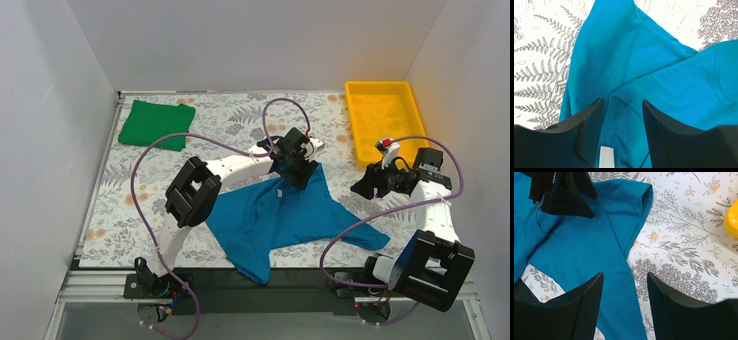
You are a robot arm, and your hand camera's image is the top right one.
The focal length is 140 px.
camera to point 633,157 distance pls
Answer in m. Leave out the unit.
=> 0.203
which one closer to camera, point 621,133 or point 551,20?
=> point 551,20
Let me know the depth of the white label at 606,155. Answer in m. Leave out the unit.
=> 0.177
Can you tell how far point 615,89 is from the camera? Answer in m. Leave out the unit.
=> 0.168
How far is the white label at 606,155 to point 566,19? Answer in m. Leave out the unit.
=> 0.169
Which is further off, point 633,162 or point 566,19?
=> point 633,162
